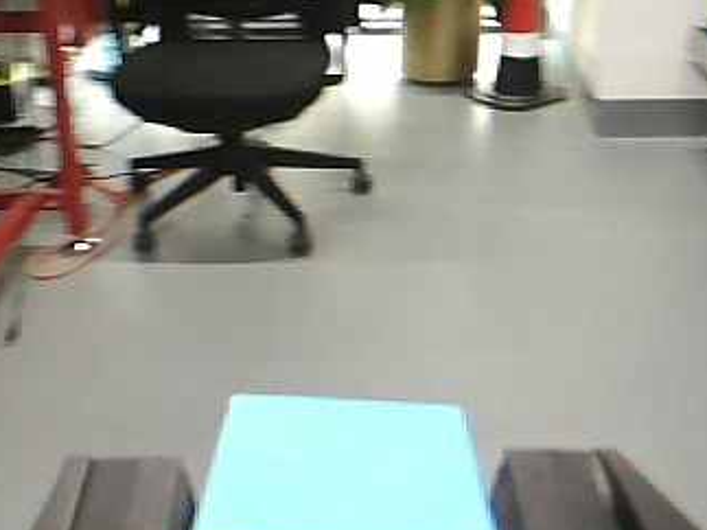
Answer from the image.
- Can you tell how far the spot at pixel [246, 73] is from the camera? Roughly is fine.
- 2.6 meters
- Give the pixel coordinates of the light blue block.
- [338, 504]
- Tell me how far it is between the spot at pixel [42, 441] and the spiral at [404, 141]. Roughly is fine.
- not in the image
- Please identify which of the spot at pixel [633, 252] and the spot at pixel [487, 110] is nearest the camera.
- the spot at pixel [633, 252]
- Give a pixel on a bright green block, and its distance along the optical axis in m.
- can't see any bright green block
